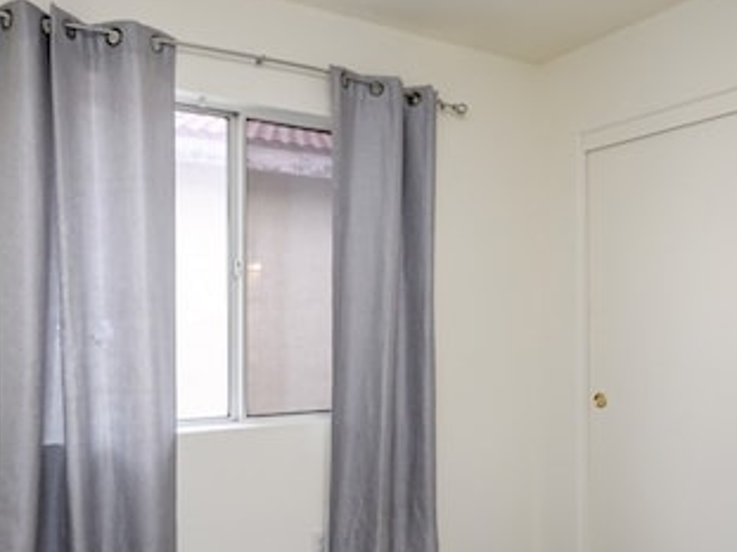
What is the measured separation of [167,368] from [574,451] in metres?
1.93

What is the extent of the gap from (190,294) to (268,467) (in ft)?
2.40

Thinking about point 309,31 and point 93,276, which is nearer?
point 93,276

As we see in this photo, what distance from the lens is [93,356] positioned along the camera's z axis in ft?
7.17

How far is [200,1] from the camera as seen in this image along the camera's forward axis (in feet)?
8.42

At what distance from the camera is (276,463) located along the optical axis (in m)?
2.60

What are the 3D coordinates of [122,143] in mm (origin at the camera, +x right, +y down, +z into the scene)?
(-818, -433, 2277)

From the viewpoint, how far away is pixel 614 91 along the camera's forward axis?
3072 mm

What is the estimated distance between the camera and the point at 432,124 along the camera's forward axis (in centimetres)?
299

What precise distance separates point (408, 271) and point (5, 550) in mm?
1795

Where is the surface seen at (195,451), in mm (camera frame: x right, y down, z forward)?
(-634, 645, 2434)

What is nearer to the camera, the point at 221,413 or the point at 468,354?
the point at 221,413

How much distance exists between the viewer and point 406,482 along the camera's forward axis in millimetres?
2817

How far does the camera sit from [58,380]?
2.15 metres

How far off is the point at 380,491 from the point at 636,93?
200 cm

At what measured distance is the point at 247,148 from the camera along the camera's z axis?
8.90ft

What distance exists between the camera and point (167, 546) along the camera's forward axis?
7.38 feet

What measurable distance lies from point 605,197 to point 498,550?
1730mm

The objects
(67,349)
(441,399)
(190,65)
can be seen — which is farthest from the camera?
(441,399)

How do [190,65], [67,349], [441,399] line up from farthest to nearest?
[441,399], [190,65], [67,349]

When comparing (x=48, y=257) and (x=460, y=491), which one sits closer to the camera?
(x=48, y=257)

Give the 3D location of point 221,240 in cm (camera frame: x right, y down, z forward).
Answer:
(-57, -13, 266)

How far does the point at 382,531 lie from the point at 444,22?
2.15 m
